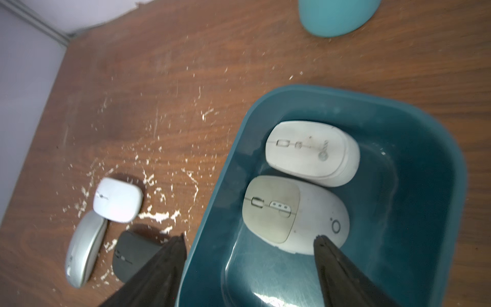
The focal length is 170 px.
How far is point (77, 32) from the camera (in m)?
0.57
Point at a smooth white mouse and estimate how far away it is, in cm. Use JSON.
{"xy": [118, 197], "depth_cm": 27.5}
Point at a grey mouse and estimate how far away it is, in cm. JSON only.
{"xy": [87, 237], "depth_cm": 27.9}
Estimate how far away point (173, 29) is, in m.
0.37
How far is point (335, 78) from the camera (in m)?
0.22
